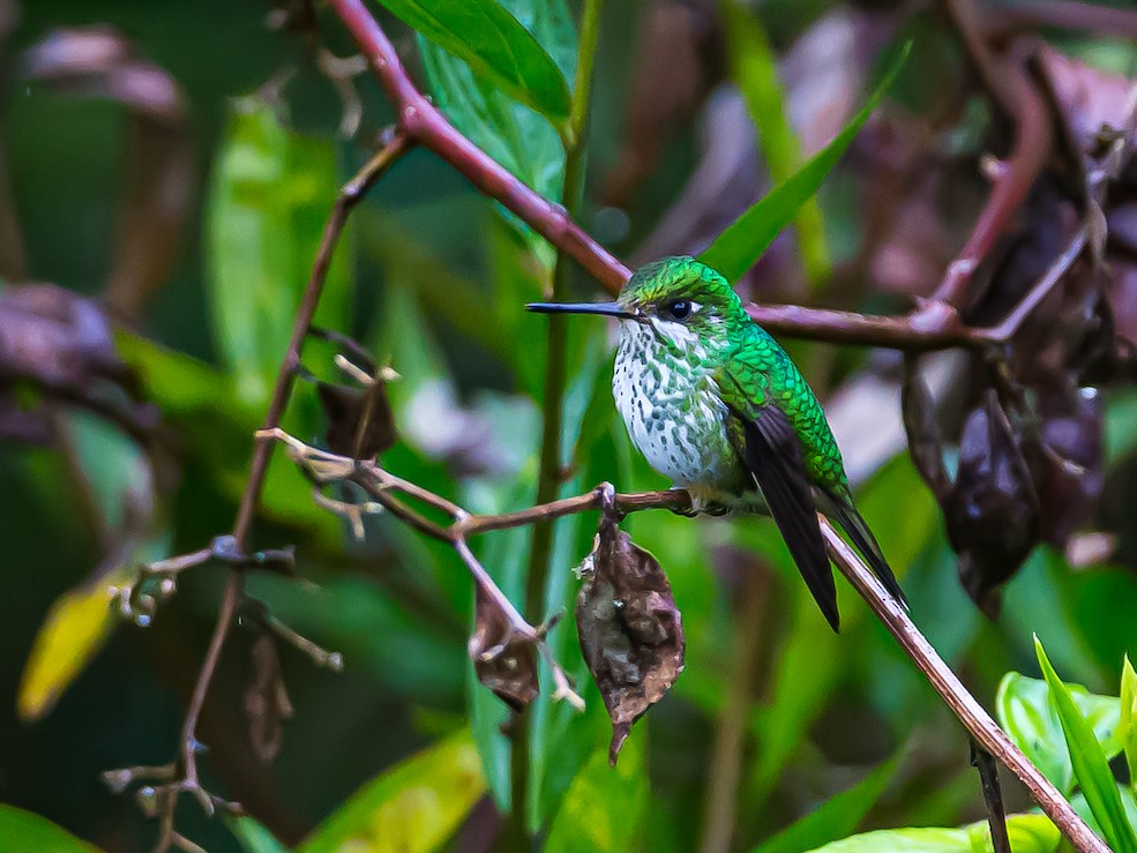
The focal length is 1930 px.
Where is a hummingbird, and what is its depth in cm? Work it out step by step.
Pixel: (731, 414)
Edge pixels: (626, 284), (903, 605)
Span in the image = √((903 - 626)² + (605 - 284)²) = 424 px
Physical span ≈ 7.5 cm
Depth = focal length × physical span / span in the image = 1930 × 7.5 / 424 = 34.1 cm
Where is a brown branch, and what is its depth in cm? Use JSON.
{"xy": [255, 484], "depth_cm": 33.1}
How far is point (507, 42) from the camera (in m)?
0.330
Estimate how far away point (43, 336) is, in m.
0.507
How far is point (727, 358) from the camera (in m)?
0.343
